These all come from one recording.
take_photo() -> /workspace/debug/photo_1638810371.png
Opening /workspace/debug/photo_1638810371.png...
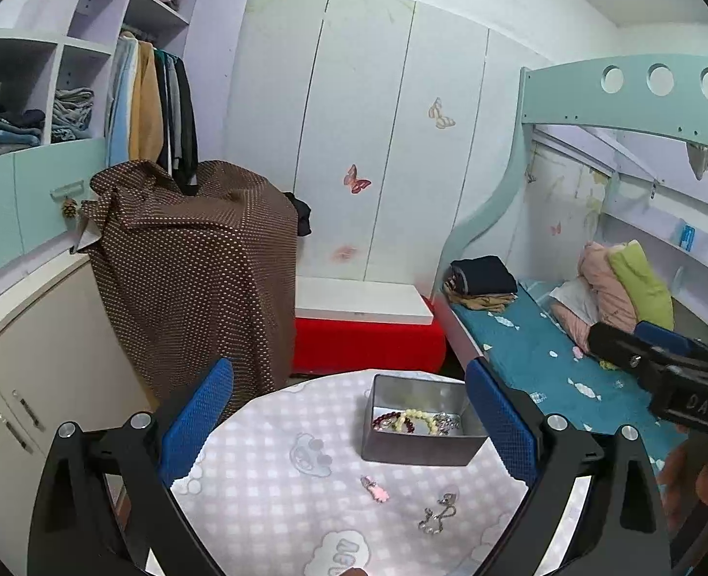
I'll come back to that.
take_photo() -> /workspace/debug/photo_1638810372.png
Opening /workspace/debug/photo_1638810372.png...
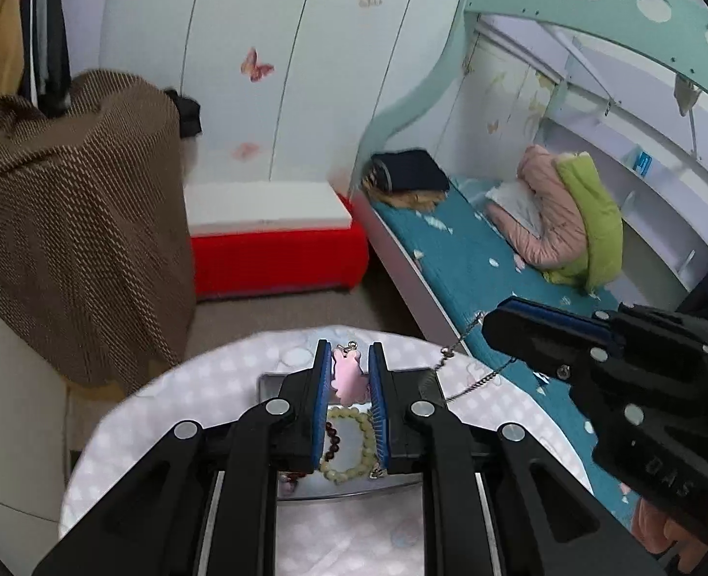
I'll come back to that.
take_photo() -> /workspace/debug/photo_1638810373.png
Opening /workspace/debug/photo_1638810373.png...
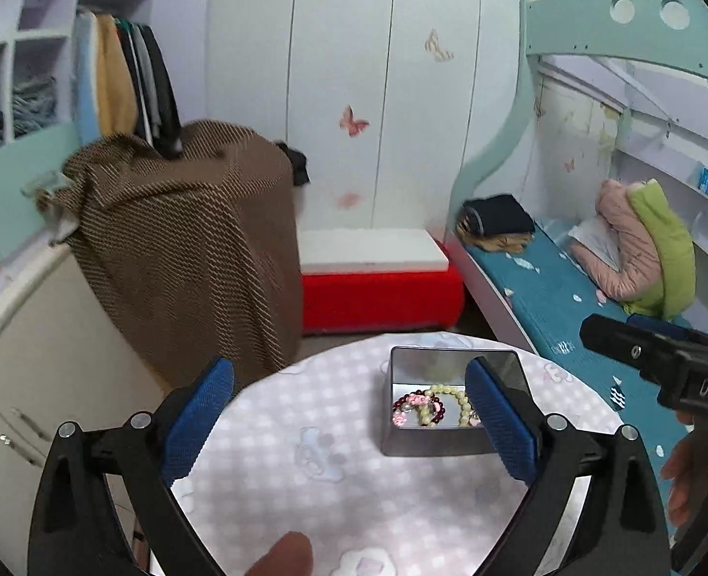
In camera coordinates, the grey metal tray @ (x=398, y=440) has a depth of 23.8 centimeters.
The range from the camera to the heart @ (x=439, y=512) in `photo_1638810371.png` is 25.9 centimeters.
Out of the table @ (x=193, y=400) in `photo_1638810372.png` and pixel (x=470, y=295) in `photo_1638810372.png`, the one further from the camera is pixel (x=470, y=295) in `photo_1638810372.png`.
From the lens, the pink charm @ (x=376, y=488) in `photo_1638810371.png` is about 28.2 centimeters away.
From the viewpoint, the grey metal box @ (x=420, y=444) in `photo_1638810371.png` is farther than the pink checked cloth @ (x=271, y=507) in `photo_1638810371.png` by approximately 5.2 centimeters.
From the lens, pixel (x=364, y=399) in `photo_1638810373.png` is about 32.0 centimeters away.
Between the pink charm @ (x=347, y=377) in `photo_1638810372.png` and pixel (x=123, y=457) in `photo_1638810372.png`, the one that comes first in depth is the pink charm @ (x=347, y=377) in `photo_1638810372.png`.
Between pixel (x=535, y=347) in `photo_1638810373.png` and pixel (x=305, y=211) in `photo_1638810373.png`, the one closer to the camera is pixel (x=535, y=347) in `photo_1638810373.png`.
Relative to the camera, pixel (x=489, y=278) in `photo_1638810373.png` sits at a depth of 107.1 centimeters.
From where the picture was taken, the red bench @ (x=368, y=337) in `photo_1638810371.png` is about 124.2 centimeters away.
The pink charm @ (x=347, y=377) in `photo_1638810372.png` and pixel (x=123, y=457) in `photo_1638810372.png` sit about 23.1 centimeters from each other.
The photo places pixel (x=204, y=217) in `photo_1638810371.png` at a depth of 59.6 centimeters.
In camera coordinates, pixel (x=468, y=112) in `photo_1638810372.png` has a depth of 122.8 centimeters.
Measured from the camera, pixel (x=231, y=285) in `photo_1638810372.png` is 106.5 centimeters away.
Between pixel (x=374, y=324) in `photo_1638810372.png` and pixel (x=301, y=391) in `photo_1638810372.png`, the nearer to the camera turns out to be pixel (x=301, y=391) in `photo_1638810372.png`.
